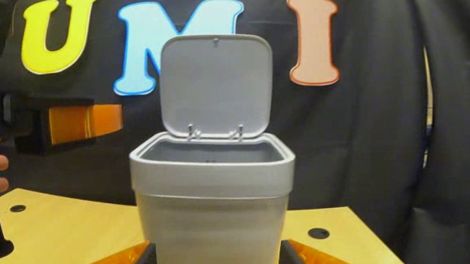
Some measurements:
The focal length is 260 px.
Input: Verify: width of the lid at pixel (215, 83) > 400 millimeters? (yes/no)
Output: No
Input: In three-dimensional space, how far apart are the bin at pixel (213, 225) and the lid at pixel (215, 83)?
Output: 26.3 centimeters
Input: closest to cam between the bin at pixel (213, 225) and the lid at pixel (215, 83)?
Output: The bin
